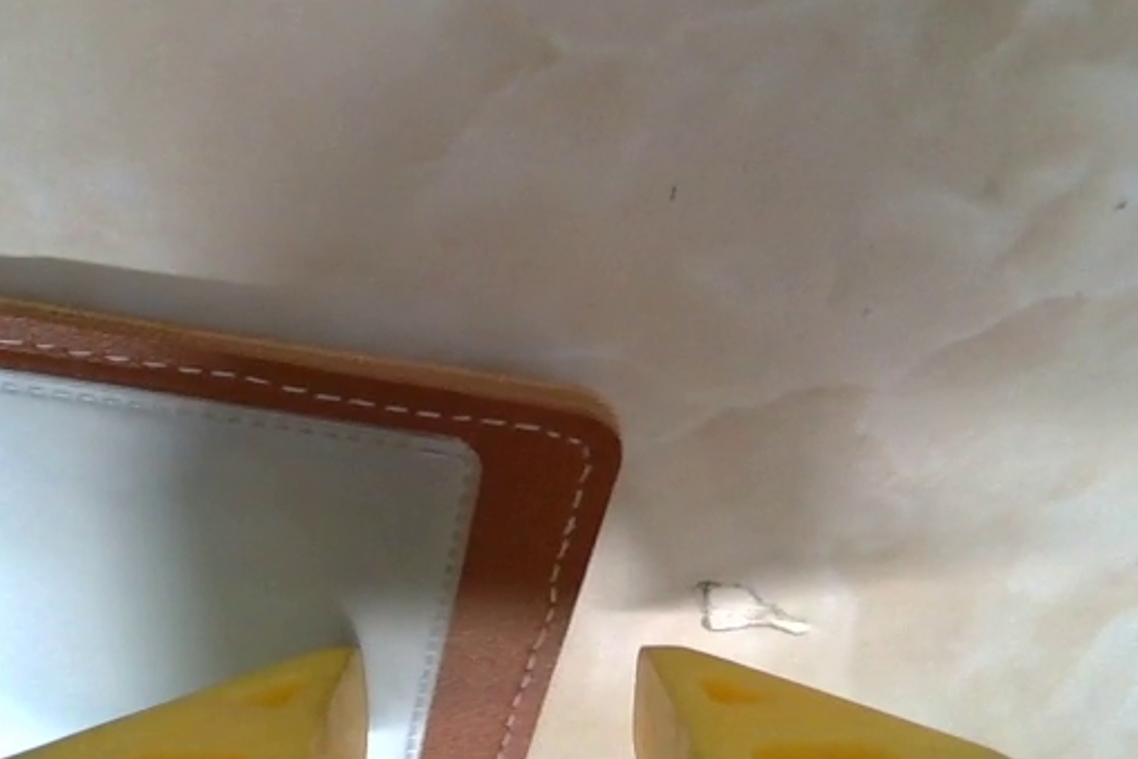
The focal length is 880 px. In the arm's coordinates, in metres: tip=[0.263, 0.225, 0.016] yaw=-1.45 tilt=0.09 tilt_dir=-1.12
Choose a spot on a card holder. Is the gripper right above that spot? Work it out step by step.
Card holder: at (61, 516)
Spot straight below the gripper: (500, 667)
Offset right in the picture ≈ -0.043 m
Offset up in the picture ≈ 0.022 m
Picture right, in the arm's axes = (cos(yaw), sin(yaw)) = (cos(-1.45), sin(-1.45)) = (0.121, -0.993)
Picture up, in the arm's axes = (-sin(yaw), cos(yaw)) = (0.993, 0.121)
Move = offset right × picture right + offset up × picture up = -0.043 × (0.121, -0.993) + 0.022 × (0.993, 0.121) = (0.017, 0.045) m
New position = tip + move = (0.263, 0.225) + (0.017, 0.045) = (0.280, 0.270) m
Length of the move = √(0.017² + 0.045²) = 0.048 m
Lined up (within 0.02 m)? 0.048 ≥ 0.02, so no
